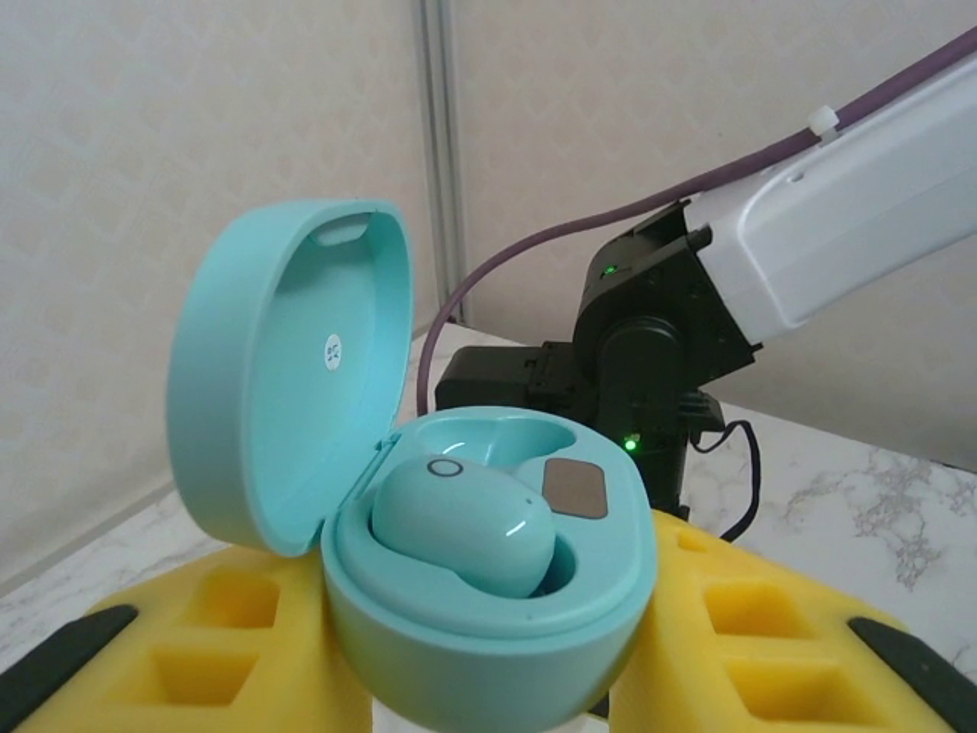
If every pixel's y were replaced by height minus y, which side would the turquoise charging case located at x=296, y=321 land on, left or right?
A. left
B. right
A
Suppose the lens faces north horizontally: is the turquoise charging case located at x=296, y=321 more to the east or west of the image centre?
A. east
B. west
B
If the photo is trimmed a little at a time from the top, which of the earbud located at x=466, y=518 or the small round white sticker located at x=333, y=347 gets cut off first?
A. the small round white sticker
B. the earbud
A
